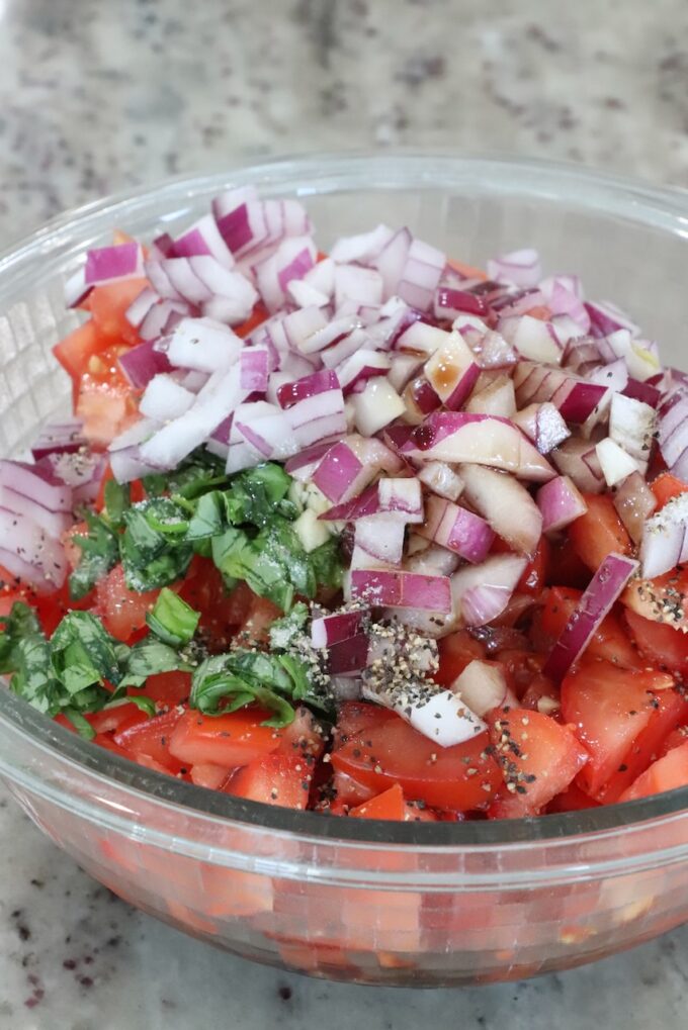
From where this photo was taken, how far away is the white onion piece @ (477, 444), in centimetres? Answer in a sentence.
The camera sees the white onion piece @ (477, 444) at a depth of 32cm.
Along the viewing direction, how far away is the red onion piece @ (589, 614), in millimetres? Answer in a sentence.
The camera is separated from the red onion piece @ (589, 614) by 306mm.
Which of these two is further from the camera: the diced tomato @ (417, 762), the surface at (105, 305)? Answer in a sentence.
Between the diced tomato @ (417, 762) and the surface at (105, 305), the object deeper in the scene is the surface at (105, 305).
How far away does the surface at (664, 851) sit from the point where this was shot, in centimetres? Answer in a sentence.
The surface at (664, 851) is at a depth of 27cm.
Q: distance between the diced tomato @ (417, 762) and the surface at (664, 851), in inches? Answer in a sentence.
The Euclidean distance from the diced tomato @ (417, 762) to the surface at (664, 851) measures 2in.
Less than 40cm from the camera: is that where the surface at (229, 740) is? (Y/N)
Y
